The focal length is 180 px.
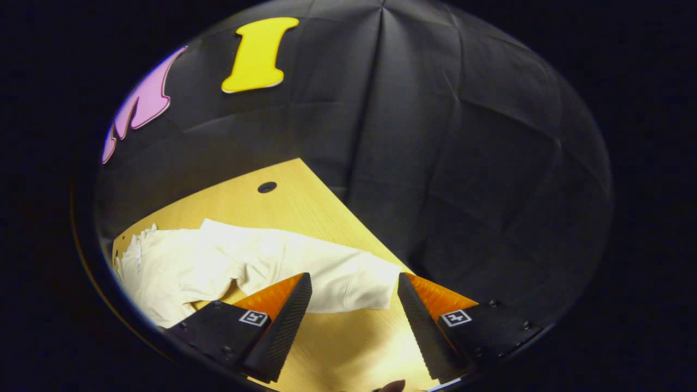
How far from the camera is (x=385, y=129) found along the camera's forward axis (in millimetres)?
496

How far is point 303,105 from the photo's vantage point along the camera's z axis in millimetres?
435

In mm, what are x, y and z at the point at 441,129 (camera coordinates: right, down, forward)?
(252, -223, 396)

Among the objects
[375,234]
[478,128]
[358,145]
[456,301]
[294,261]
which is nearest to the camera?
[456,301]

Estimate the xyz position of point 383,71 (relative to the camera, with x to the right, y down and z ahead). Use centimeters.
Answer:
(10.1, -44.9, 38.8)

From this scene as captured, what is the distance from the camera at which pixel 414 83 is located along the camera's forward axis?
0.368 m

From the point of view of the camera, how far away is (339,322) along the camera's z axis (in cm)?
18.1

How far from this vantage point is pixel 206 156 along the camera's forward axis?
1.173ft

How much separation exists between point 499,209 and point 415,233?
33.4 cm

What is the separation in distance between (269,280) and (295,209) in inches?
7.45

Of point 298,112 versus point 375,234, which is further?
point 375,234

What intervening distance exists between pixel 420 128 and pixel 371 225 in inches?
18.94

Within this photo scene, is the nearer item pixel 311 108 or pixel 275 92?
pixel 275 92

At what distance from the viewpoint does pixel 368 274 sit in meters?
0.235

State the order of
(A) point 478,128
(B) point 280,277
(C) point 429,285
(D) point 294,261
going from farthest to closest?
(A) point 478,128
(D) point 294,261
(B) point 280,277
(C) point 429,285

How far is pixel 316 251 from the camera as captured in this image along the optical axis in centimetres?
26.8

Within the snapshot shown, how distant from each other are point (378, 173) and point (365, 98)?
29.4 centimetres

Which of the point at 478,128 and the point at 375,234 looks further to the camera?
the point at 375,234

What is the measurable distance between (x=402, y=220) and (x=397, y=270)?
42.2cm

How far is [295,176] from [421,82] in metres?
0.481

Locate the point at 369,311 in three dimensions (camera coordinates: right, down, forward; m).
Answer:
(0.027, 0.173, 0.196)

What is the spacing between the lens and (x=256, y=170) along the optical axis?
0.507 metres

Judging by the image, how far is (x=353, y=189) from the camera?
674mm
